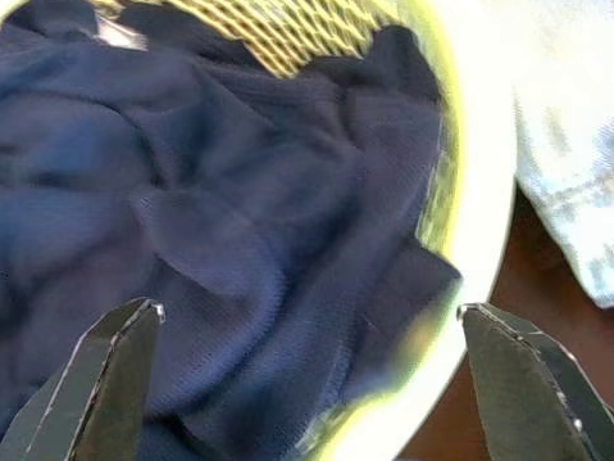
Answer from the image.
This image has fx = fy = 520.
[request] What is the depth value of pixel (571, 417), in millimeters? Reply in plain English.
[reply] The depth of pixel (571, 417) is 73 mm.
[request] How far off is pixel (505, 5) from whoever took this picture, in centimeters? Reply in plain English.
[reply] Along the camera's viewing axis, pixel (505, 5) is 23.3 cm out.
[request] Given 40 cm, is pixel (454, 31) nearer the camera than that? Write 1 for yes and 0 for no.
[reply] 1
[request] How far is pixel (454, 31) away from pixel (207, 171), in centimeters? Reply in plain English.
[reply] Straight-line distance, pixel (454, 31) to pixel (207, 171): 9.8 cm.
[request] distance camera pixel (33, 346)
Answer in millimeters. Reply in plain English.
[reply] The estimated depth of pixel (33, 346) from the camera is 178 mm.
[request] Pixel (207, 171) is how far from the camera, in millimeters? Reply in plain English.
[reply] Measured from the camera, pixel (207, 171) is 197 mm away.
